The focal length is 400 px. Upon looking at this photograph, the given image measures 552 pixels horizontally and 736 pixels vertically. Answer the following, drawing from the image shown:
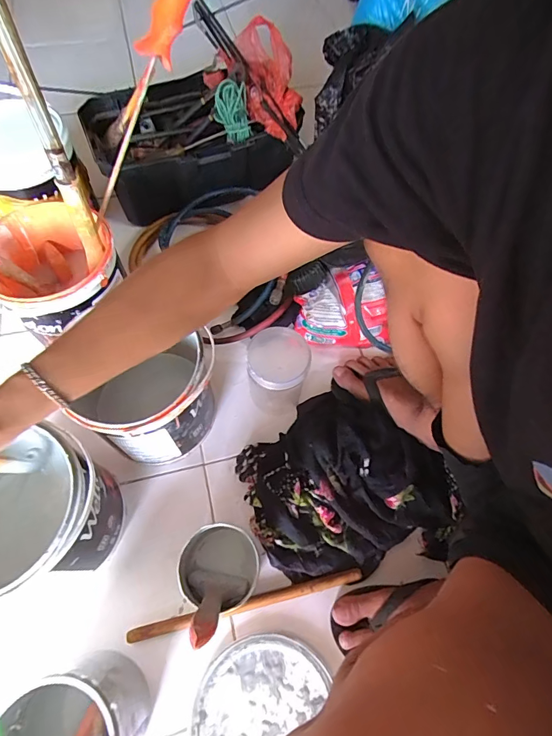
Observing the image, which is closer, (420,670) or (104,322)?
(420,670)

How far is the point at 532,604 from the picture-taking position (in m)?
0.284

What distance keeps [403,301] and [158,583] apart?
0.485m

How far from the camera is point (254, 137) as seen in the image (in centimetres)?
68.8

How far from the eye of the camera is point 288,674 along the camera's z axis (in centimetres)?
49.1

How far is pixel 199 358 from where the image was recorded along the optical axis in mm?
475

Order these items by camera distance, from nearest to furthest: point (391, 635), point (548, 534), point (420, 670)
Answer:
point (420, 670) < point (391, 635) < point (548, 534)

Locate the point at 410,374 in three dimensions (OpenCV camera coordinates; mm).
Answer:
(126, 6, 373)

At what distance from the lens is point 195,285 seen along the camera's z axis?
0.334 metres

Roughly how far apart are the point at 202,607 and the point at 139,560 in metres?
0.182

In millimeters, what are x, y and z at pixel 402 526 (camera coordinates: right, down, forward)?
(176, 220, 552)

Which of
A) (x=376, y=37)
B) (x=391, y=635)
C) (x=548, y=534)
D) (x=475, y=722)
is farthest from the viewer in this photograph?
(x=376, y=37)

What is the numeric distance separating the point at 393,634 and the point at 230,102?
0.737 meters

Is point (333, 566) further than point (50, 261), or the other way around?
point (50, 261)

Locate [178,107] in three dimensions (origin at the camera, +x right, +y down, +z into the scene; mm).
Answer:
(-176, -470, 718)

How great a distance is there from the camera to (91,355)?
31.9 cm

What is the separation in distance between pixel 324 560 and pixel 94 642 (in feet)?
0.997

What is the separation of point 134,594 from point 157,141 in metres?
0.749

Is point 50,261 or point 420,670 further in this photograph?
point 50,261

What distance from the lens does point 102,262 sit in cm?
53.2

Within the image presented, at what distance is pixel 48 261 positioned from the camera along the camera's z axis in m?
0.621

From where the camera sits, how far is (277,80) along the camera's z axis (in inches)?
26.43

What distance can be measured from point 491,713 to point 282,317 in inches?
21.01
